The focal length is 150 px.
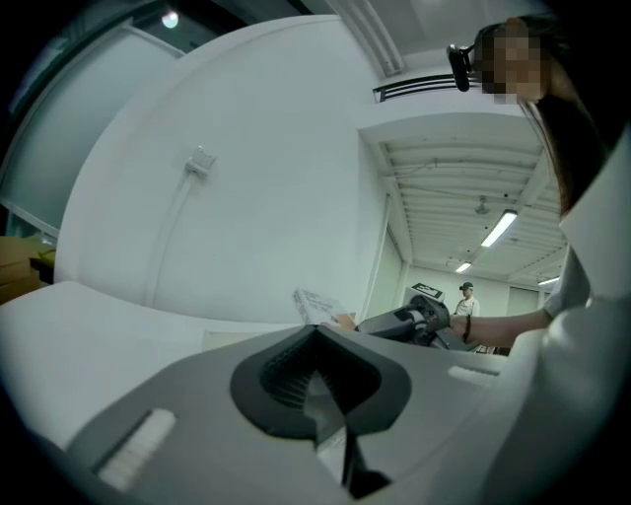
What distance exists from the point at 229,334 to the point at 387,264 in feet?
10.336

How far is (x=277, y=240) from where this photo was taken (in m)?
0.698

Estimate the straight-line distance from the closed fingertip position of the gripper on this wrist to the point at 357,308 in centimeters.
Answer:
164.8

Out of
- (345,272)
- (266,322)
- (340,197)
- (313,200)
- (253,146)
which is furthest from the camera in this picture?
(345,272)

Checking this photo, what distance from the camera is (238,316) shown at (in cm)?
57.7

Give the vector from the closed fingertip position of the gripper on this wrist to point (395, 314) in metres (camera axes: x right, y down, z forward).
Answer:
(0.106, 0.037, 0.078)

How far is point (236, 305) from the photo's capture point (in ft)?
1.866

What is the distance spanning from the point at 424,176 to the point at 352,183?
1246 mm

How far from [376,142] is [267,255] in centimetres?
148.9

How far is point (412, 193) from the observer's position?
1.976 metres

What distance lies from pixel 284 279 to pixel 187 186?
585 mm

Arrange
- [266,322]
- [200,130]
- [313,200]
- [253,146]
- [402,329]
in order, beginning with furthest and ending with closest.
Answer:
[313,200] → [266,322] → [253,146] → [200,130] → [402,329]

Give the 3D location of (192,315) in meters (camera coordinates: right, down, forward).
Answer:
(-0.456, 0.238, 0.433)

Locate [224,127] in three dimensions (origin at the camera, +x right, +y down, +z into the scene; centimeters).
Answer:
(-35.6, -48.0, 42.4)

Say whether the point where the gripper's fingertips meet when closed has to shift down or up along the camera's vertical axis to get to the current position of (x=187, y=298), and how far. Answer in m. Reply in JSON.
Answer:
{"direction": "down", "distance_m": 0.116}

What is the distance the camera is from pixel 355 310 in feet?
5.034

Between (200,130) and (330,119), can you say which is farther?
(330,119)

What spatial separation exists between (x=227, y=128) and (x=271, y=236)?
0.497m

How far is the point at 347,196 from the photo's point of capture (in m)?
1.134

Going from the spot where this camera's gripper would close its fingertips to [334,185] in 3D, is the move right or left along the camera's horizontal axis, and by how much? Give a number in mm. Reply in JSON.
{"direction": "right", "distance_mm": 123}

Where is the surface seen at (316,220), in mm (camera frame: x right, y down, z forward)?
(6, -187, 896)

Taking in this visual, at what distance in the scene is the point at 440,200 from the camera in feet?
5.904

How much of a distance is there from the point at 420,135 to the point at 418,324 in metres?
1.589

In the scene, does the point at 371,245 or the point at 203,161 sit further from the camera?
the point at 371,245

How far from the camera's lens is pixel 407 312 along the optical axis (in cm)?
19.3

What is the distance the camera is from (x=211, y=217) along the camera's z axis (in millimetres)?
467
